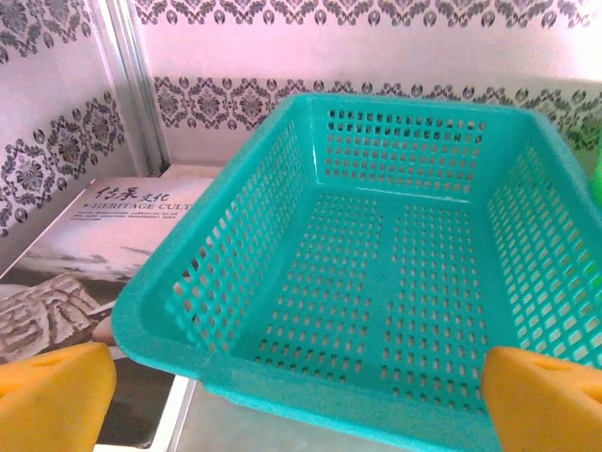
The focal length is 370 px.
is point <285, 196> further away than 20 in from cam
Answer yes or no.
No
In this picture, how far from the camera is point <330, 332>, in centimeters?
Approximately 29 cm
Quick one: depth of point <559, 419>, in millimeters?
Approximately 69 mm
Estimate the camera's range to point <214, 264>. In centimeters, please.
Approximately 25 cm
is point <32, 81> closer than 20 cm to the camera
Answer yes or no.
No
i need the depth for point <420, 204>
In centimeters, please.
Approximately 42 cm
